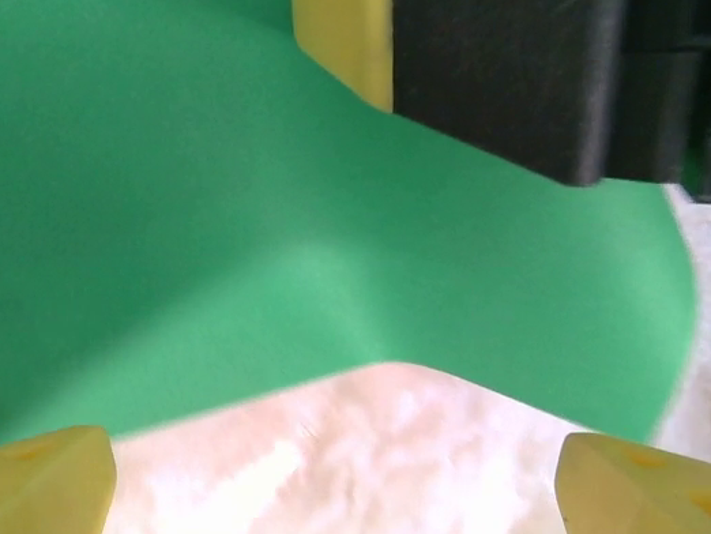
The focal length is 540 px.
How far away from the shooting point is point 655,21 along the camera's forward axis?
0.069 m

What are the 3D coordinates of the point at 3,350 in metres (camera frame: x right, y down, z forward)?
(-0.067, 0.016, 0.099)

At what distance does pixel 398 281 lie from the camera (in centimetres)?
16.5

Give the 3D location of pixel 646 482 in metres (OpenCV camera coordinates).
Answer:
(0.039, 0.029, 0.074)

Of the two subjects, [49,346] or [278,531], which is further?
[278,531]

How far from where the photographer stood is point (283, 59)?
0.453 ft

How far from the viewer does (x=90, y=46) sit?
0.110 meters

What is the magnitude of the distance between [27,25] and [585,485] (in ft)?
0.434

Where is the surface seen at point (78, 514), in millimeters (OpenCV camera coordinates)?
(-44, 39, 82)

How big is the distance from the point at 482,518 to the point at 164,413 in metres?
0.130

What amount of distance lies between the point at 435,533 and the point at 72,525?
0.130 metres

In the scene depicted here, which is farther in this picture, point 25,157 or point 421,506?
point 421,506

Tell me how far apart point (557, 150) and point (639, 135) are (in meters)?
0.013

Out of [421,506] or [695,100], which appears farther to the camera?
[421,506]

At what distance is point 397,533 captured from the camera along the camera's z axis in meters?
0.167

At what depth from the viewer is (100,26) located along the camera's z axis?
0.364 feet

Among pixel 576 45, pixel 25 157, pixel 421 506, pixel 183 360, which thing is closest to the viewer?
pixel 576 45

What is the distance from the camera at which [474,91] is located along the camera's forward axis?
7.4 centimetres

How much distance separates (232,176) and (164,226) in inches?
0.85

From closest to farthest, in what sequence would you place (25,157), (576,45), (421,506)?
1. (576,45)
2. (25,157)
3. (421,506)

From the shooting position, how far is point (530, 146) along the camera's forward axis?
2.90 inches

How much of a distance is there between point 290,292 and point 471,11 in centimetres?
8.9

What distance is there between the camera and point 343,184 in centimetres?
15.1
